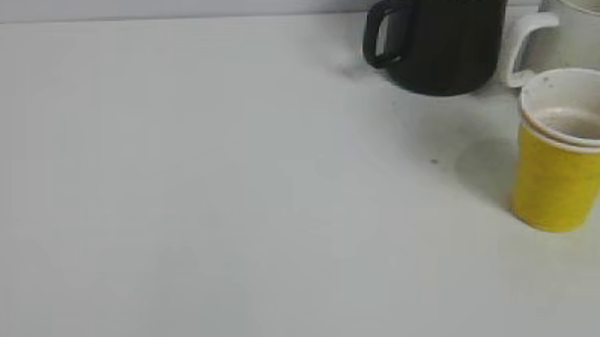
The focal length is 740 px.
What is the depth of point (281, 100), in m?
0.592
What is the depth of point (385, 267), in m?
0.465
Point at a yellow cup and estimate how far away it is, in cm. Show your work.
Location: (584, 118)
Endpoints: (573, 228), (587, 69)
Apparent span = sqrt((587 - 573)^2 + (228 - 69)^2) = 160 px
Physical span: about 9.9 cm
Depth = focal length * physical span / apparent span = 740 * 9.9 / 160 = 45.8 cm
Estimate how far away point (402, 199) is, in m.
0.507
